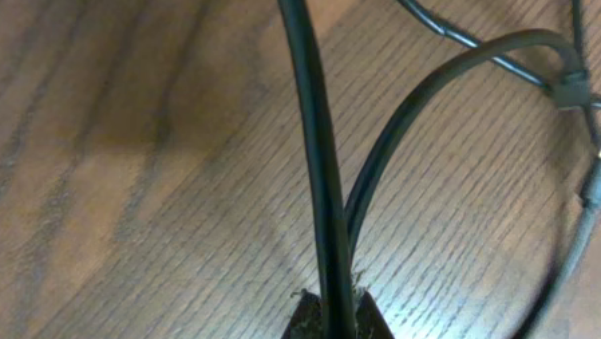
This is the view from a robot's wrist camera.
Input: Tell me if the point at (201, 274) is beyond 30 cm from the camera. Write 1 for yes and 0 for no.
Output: 0
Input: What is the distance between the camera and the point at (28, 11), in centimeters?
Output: about 15.5 cm
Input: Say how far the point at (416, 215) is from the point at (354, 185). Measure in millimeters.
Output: about 30 mm
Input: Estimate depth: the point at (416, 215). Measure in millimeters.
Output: about 173 mm
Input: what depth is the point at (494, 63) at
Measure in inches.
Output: about 6.8 in
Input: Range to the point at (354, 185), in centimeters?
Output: about 16.5 cm
